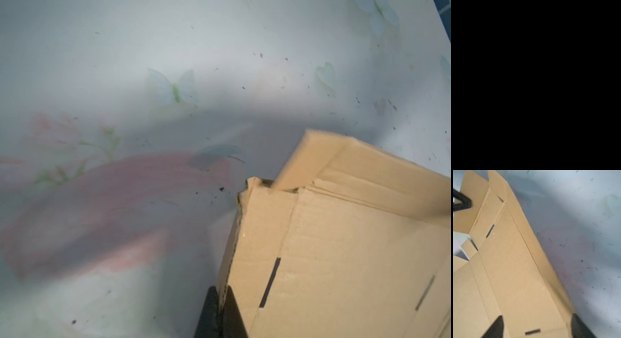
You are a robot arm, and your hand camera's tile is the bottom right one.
Comparing the box at pixel <504, 267> with the surface at <459, 269>, the object at greater depth is the surface at <459, 269>.
Measured from the camera, the farther of the surface at <603, 274> and the surface at <467, 212> is the surface at <467, 212>.
In camera coordinates, the surface at <474, 235> has a depth of 256 millimetres.
The depth of the surface at <558, 193> is 227 millimetres.
From the viewpoint of this photo, the surface at <554, 208> is 225 millimetres away.
The 3D distance between the surface at <558, 193> and the box at pixel <504, 267> comes to 182 millimetres.
